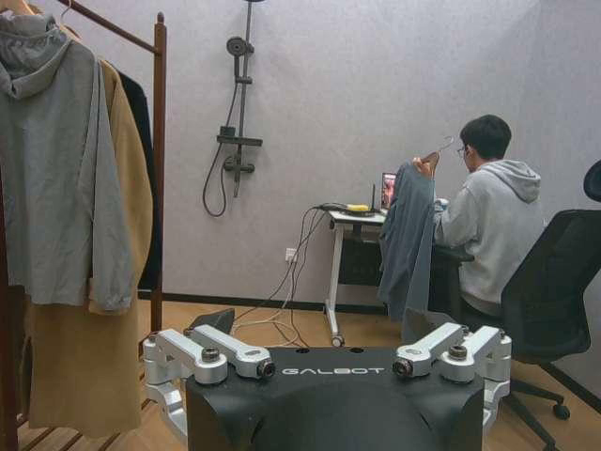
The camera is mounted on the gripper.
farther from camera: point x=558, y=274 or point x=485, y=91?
Point x=485, y=91
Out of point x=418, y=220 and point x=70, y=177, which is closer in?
Point x=70, y=177
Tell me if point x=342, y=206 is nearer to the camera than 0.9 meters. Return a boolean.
False
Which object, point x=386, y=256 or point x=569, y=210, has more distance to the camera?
Point x=386, y=256
